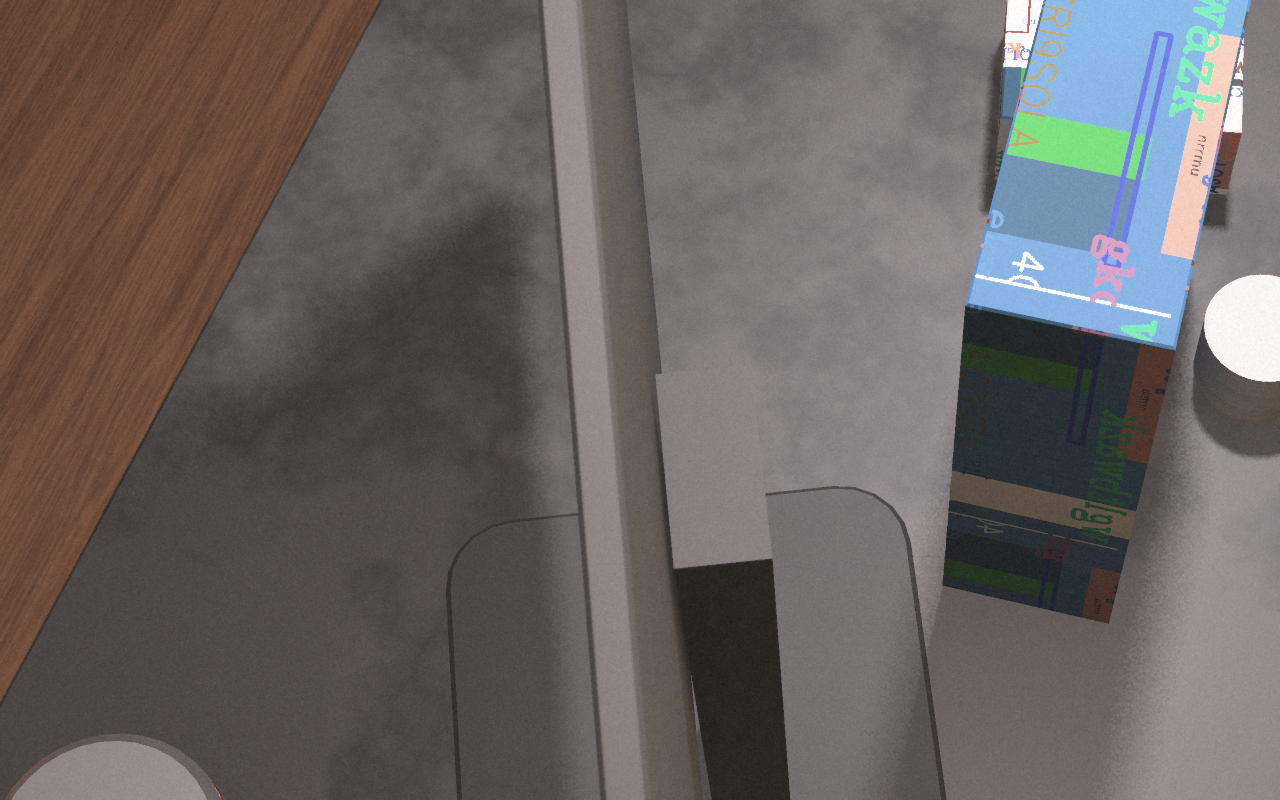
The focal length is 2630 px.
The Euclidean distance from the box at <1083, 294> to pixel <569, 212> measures 32.6 cm.
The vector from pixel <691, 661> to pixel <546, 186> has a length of 35.6 cm.
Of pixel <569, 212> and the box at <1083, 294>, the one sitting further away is the box at <1083, 294>.
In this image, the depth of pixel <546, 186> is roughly 104.0 cm.
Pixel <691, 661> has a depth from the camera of 72.5 cm.
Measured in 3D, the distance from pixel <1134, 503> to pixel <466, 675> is 25.0 cm.
